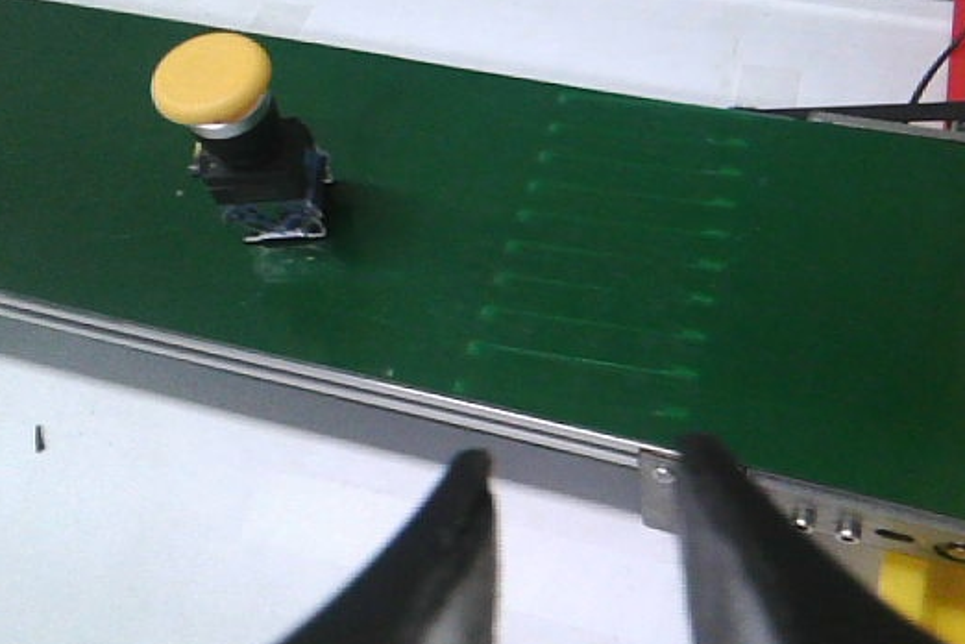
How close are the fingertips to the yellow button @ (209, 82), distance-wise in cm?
22.1

